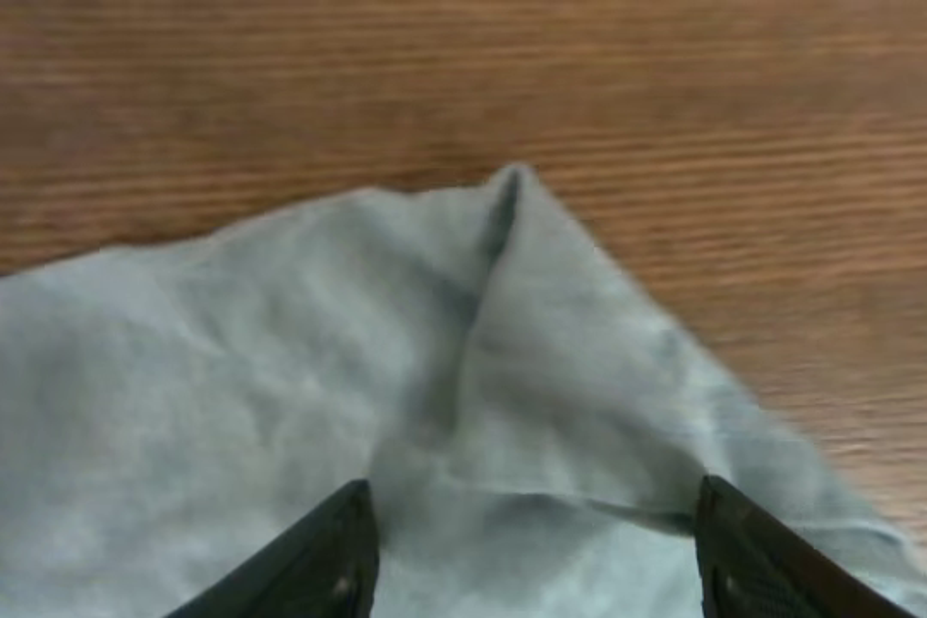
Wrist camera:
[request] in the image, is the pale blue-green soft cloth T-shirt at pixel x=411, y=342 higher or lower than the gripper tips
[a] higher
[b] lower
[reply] [a]
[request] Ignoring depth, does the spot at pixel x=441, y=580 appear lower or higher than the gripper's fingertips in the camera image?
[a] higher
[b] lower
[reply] [b]
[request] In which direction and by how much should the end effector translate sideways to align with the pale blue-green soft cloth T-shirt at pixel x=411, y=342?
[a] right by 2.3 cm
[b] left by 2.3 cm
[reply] [b]
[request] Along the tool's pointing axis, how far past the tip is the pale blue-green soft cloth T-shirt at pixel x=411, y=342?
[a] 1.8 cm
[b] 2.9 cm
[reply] [a]
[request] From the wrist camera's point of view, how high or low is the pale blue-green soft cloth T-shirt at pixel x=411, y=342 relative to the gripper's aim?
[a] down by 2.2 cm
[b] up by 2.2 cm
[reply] [b]
